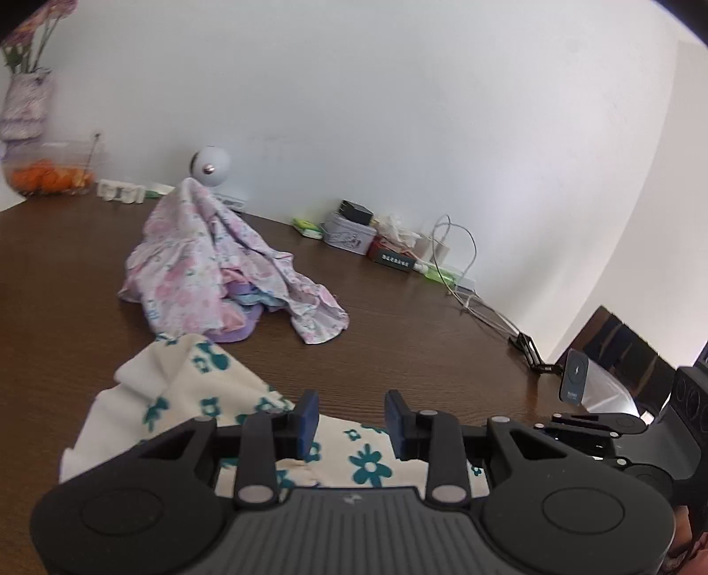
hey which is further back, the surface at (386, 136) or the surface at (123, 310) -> the surface at (386, 136)
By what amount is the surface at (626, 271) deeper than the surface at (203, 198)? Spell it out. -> thirty inches
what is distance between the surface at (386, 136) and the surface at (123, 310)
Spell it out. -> twenty-six inches
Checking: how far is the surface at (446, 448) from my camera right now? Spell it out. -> three inches
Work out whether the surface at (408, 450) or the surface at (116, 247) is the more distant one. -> the surface at (116, 247)
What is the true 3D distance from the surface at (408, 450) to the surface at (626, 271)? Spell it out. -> fifty-eight inches
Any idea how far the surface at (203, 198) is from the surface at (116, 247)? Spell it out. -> five inches
